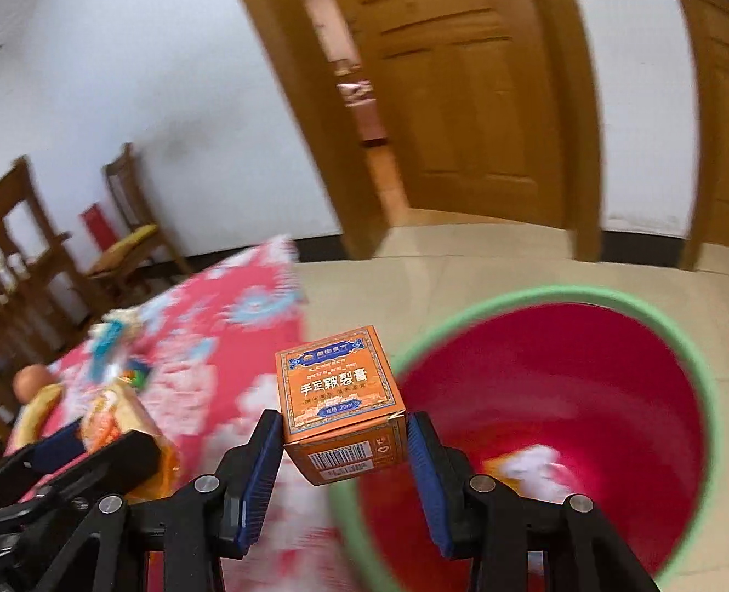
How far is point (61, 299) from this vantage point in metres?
1.82

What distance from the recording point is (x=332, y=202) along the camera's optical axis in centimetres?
128.1

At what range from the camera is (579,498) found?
2.40 inches

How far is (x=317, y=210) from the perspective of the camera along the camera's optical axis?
133.6 centimetres

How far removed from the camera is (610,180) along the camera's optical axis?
806 mm

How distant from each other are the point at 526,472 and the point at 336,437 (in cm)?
31.9

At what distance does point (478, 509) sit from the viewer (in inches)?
2.55

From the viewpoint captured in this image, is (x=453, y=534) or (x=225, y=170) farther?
(x=225, y=170)

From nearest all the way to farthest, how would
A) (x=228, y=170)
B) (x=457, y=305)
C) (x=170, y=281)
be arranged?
(x=457, y=305), (x=228, y=170), (x=170, y=281)

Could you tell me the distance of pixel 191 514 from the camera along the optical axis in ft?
0.18

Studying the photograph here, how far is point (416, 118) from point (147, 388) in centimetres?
139.6

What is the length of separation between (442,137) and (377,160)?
1144mm

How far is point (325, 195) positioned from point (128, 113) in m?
1.16

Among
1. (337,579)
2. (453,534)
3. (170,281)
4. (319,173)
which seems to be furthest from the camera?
(170,281)

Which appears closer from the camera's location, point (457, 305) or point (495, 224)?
point (457, 305)

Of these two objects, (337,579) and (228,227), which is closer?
(337,579)

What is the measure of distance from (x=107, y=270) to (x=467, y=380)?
173.0 centimetres

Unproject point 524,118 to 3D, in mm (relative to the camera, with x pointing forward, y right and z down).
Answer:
(1001, 576, -653)

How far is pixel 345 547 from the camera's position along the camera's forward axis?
132mm

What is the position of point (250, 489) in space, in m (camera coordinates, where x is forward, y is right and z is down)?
(0.069, -0.027, 0.046)

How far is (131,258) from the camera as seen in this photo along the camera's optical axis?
4.604 ft

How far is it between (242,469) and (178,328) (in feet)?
1.06

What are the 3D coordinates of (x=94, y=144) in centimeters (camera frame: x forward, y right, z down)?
(137.5, -156.4, -96.5)
